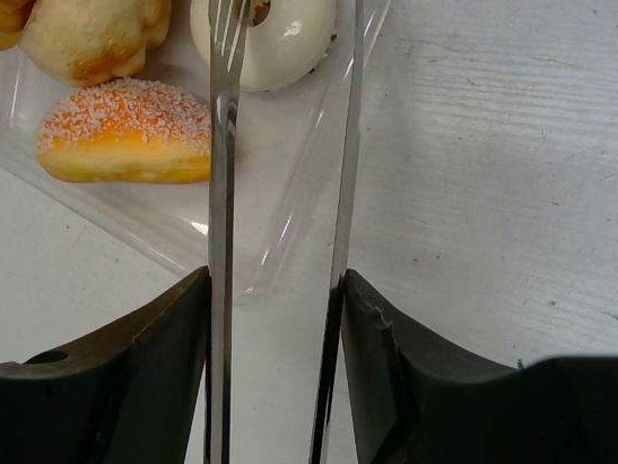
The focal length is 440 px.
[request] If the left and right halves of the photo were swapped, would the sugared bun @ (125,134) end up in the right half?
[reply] yes
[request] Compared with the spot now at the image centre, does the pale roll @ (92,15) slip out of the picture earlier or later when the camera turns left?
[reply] later
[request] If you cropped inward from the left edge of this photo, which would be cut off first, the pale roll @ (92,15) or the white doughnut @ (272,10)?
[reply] the pale roll
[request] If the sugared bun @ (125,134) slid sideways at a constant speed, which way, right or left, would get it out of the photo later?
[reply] right
